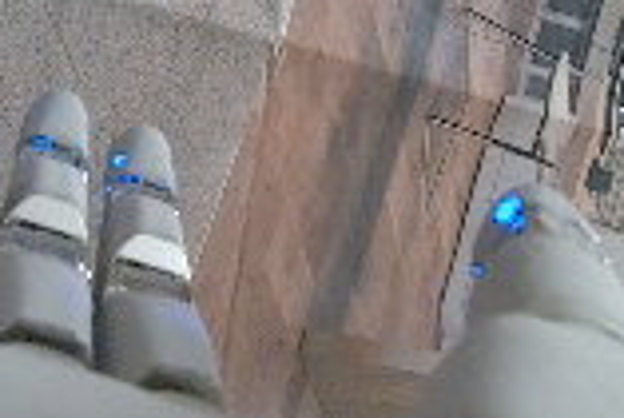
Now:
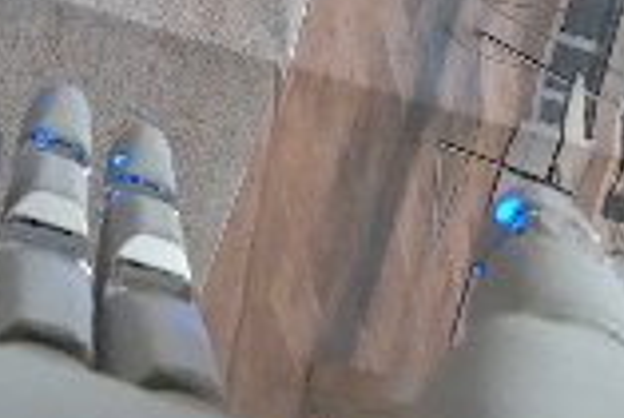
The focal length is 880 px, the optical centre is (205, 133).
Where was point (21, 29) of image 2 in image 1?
[25, 7]
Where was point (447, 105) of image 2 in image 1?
[434, 80]
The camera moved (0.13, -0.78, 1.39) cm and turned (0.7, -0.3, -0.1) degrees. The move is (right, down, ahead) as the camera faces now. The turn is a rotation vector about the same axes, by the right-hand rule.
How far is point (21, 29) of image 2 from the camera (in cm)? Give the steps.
Match in image 1: (25, 7)
Lens distortion: small, but non-square pixels can throw off triangulation
Estimated depth: about 46.5 cm
